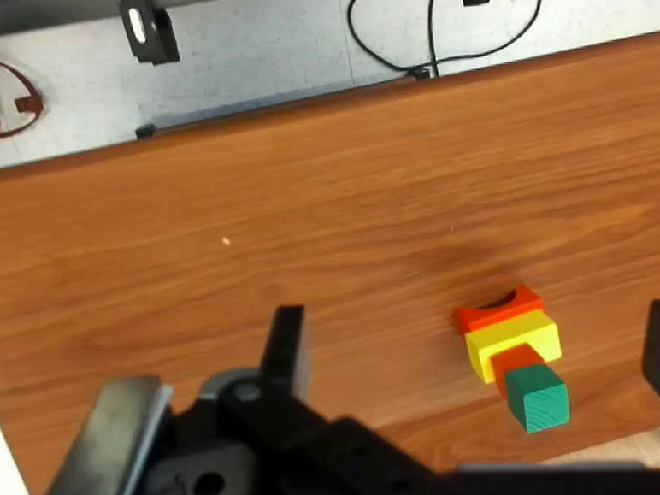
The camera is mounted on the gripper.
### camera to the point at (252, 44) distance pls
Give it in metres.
~1.234 metres

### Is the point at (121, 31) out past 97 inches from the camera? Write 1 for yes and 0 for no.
0

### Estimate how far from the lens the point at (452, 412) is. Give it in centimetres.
~53.9 centimetres

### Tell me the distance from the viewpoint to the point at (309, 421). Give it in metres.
~0.104 metres

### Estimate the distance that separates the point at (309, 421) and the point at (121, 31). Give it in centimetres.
~123.5 centimetres

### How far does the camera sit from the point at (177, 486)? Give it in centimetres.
~11.2 centimetres

